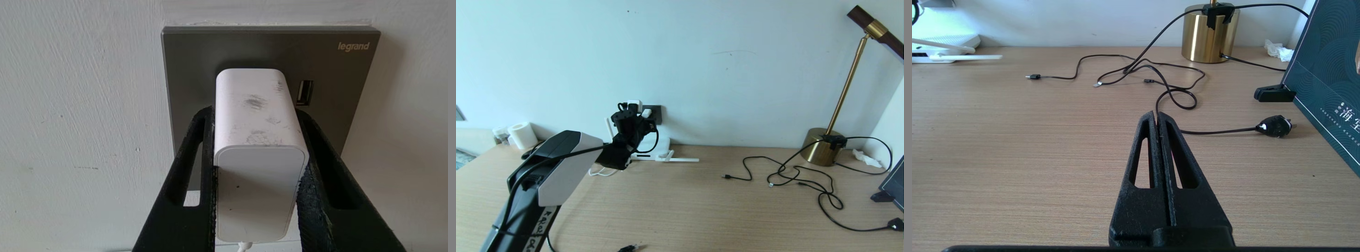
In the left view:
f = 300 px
> Between the dark-grey wall socket at (189, 63) and the white adapter at (254, 108), how far is it?
35mm
> What's the biggest dimension of the white adapter at (254, 108)?
73mm
> Planning a pinch grasp on the white adapter at (254, 108): how wide is it?
30mm
